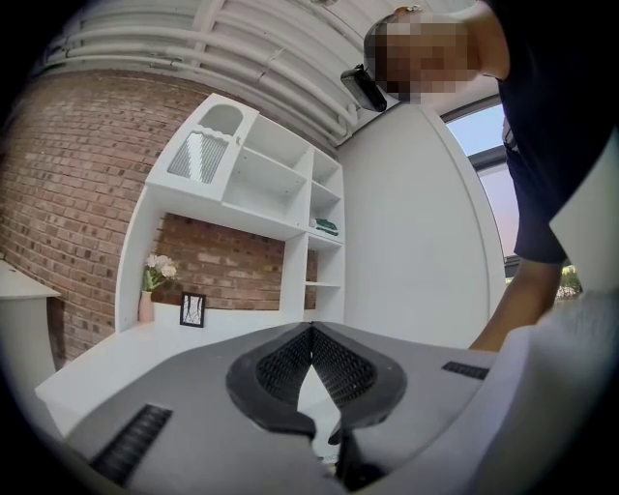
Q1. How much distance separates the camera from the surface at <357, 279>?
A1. It's roughly 114.4 cm from the lens.

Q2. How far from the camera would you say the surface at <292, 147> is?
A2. That's 92.6 cm.

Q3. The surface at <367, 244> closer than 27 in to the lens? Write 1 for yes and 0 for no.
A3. 0

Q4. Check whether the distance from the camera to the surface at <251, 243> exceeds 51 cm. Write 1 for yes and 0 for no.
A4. 1

